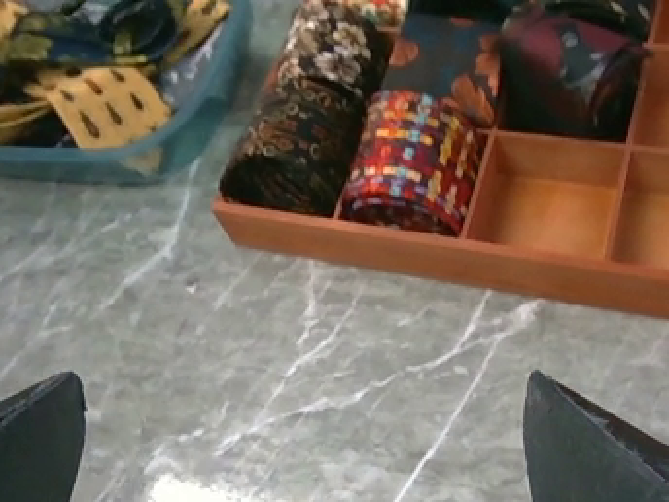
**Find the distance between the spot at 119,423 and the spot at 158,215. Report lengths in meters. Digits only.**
0.167

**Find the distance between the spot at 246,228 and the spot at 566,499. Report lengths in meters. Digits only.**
0.427

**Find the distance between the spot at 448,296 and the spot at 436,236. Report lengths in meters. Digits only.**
0.051

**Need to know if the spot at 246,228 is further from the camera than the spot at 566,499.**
yes

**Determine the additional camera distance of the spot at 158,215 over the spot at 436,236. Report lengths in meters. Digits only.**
0.121

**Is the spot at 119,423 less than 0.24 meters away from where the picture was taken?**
no

